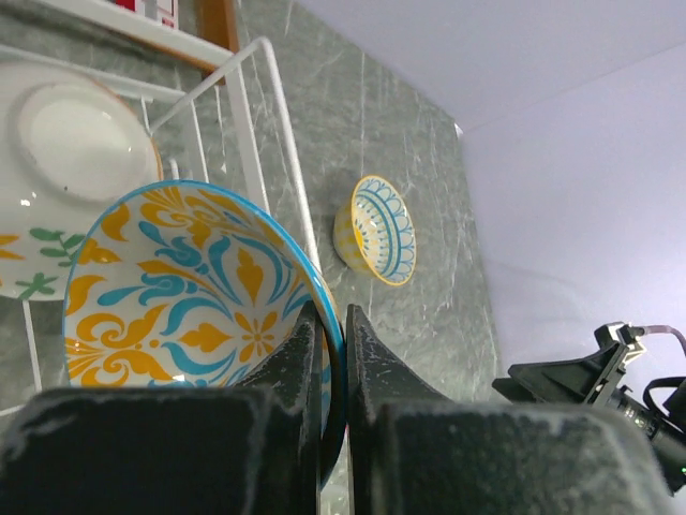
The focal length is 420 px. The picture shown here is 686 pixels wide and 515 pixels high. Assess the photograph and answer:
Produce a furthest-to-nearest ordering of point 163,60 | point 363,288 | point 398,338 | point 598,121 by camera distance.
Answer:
point 598,121 > point 398,338 > point 363,288 > point 163,60

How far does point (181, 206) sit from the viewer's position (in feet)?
0.46

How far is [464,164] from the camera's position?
0.88m

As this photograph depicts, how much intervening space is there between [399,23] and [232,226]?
54.7cm

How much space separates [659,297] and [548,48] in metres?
0.45

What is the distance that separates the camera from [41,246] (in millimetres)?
171

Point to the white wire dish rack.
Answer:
(247, 131)

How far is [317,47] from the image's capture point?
527 mm

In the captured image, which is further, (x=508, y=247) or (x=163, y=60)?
(x=508, y=247)

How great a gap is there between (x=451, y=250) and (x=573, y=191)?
0.28 meters

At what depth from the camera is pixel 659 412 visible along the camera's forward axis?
448 millimetres

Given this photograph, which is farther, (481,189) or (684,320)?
(481,189)

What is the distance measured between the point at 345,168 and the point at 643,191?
544 mm

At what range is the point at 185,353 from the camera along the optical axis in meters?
0.17

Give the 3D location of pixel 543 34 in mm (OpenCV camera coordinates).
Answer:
(309, -344, 634)

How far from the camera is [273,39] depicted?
0.46 metres

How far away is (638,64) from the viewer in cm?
72.4

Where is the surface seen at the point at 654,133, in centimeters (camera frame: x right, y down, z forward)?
(53.0, -21.5, 70.3)
